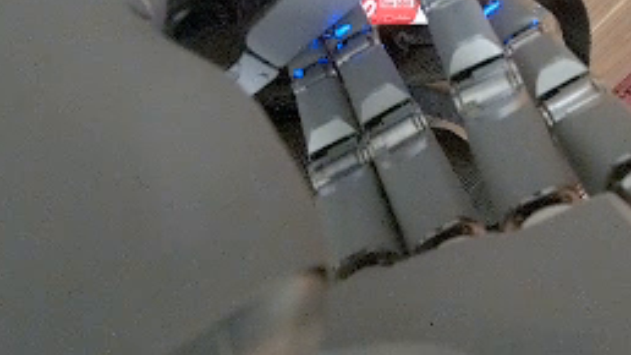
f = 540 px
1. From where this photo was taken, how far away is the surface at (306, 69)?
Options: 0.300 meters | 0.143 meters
0.143 meters
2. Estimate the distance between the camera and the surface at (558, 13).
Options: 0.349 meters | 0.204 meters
0.349 meters
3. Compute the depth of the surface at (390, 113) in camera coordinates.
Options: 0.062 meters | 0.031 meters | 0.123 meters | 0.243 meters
0.123 meters
